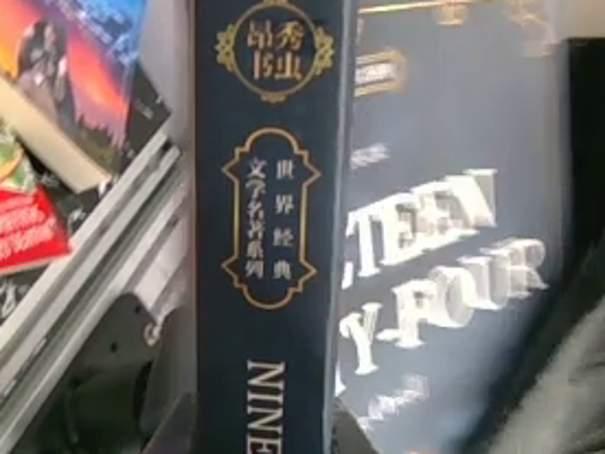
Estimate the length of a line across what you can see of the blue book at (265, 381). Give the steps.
Physical size ≈ 1.5 cm
Edge pixels: (198, 381), (332, 382)
Apparent size = √((332 - 198)² + (382 - 381)²) = 134 px
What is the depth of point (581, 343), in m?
0.184
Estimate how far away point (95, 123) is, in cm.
58.5
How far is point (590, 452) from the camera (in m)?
0.192
